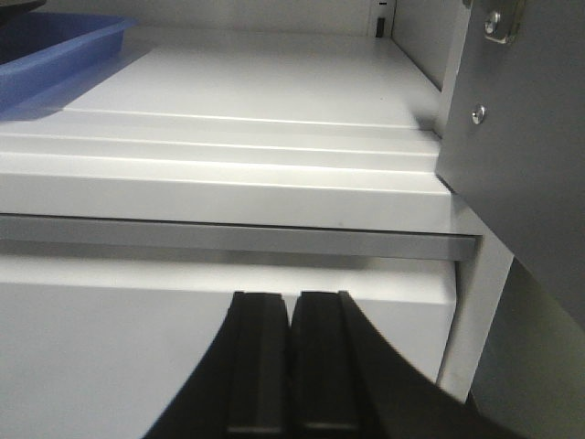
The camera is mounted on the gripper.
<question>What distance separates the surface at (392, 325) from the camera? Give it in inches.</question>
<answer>10.0 inches</answer>
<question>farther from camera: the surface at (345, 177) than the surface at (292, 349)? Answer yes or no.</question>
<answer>yes</answer>
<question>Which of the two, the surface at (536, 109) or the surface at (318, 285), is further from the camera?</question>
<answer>the surface at (318, 285)</answer>
